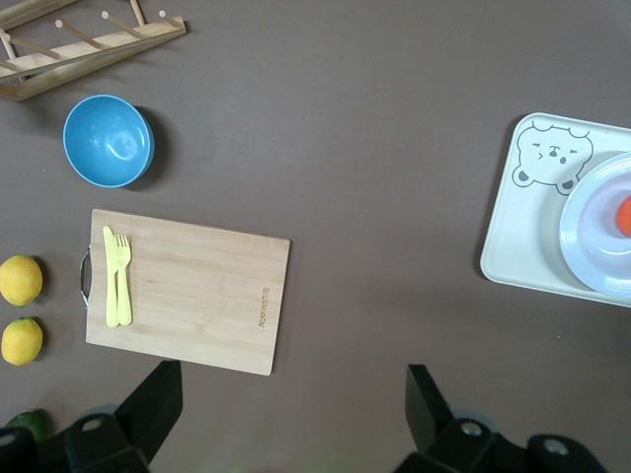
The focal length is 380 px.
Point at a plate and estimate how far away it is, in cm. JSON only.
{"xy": [595, 246], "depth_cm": 60.0}
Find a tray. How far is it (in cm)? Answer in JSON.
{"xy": [555, 150], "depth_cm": 58.1}
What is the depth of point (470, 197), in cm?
60.3
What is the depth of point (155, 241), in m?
0.63
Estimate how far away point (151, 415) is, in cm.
12.5
